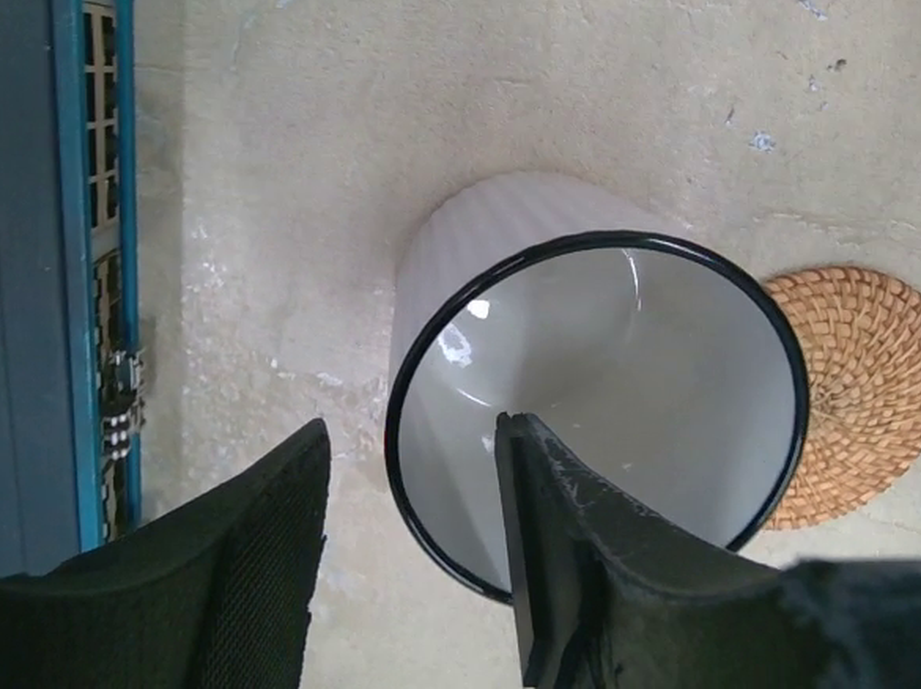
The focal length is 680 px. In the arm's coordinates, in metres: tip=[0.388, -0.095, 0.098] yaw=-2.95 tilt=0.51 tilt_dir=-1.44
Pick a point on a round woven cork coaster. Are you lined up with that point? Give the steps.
Round woven cork coaster: at (865, 323)
Spot straight below the gripper: (424, 432)
Error right in the image ≈ 0.153 m
Error up in the image ≈ -0.005 m (measured in the arm's xy plane; from this camera angle, the point appears above the landing spot)
Image right, in the arm's axes = (cos(yaw), sin(yaw)) = (cos(-2.95), sin(-2.95)) = (-0.982, -0.190)
Image up, in the arm's axes = (-sin(yaw), cos(yaw)) = (0.190, -0.982)
Move = error right × image right + error up × image up = 0.153 × (-0.982, -0.190) + (-0.005) × (0.190, -0.982) = (-0.151, -0.024) m
Goal = tip + move = (0.388, -0.095) + (-0.151, -0.024) = (0.237, -0.119) m
Length of the move = √((-0.151)² + (-0.024)²) = 0.153 m
Lined up (within 0.02 m)? 0.153 ≥ 0.02, so no
